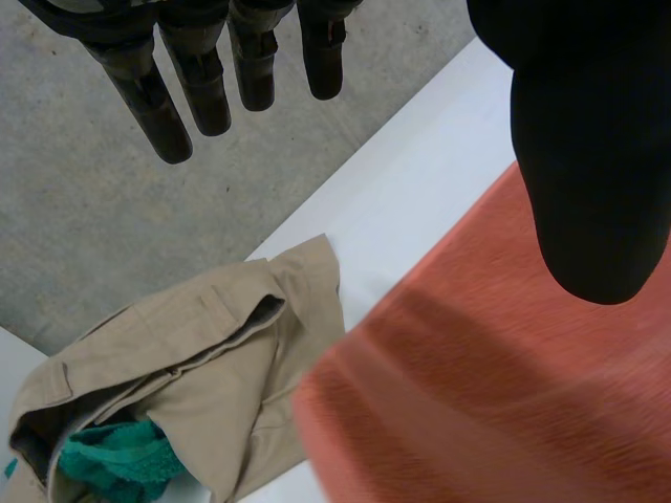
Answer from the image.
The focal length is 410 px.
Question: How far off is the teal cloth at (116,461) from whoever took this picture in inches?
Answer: 9.5

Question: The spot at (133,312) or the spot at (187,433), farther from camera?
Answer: spot at (133,312)

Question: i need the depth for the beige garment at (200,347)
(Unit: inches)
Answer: 12.1

